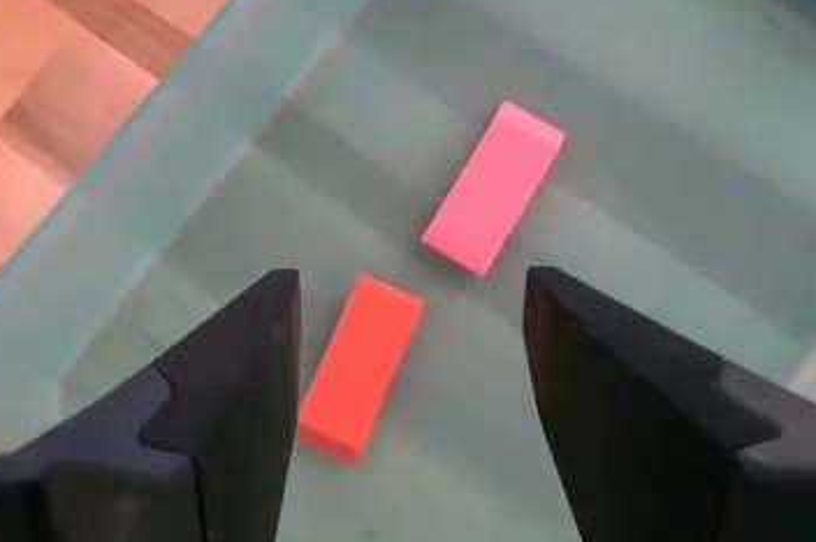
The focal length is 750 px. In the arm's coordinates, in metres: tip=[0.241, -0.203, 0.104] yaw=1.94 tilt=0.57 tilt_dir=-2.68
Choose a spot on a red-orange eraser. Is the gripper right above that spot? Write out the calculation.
Red-orange eraser: pixel (360, 364)
Where the gripper would land: (410, 311)
Gap right in the image: about -0.014 m
Gap up in the image: about -0.015 m
Image right, in the arm's axes = (cos(yaw), sin(yaw)) = (cos(1.94), sin(1.94)) = (-0.361, 0.933)
Image up, in the arm's axes = (-sin(yaw), cos(yaw)) = (-0.933, -0.361)
Move = gap right * image right + gap up * image up = -0.014 * (-0.361, 0.933) + (-0.015) * (-0.933, -0.361) = (0.019, -0.008) m
New position = tip + move = (0.241, -0.203) + (0.019, -0.008) = (0.260, -0.211) m
Distance to move = sqrt(0.019^2 + (-0.008)^2) = 0.021 m
Lined up (within 0.02 m)? 0.021 >= 0.02, so no
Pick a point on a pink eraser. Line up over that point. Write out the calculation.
Pink eraser: pixel (494, 186)
Where the gripper would land: (410, 311)
Gap right in the image: about 0.025 m
Gap up in the image: about 0.036 m
Image right, in the arm's axes = (cos(yaw), sin(yaw)) = (cos(1.94), sin(1.94)) = (-0.361, 0.933)
Image up, in the arm's axes = (-sin(yaw), cos(yaw)) = (-0.933, -0.361)
Move = gap right * image right + gap up * image up = 0.025 * (-0.361, 0.933) + 0.036 * (-0.933, -0.361) = (-0.043, 0.010) m
New position = tip + move = (0.241, -0.203) + (-0.043, 0.010) = (0.198, -0.193) m
Distance to move = sqrt((-0.043)^2 + 0.010^2) = 0.044 m
Lined up before the move (within 0.02 m)? 0.044 >= 0.02, so no
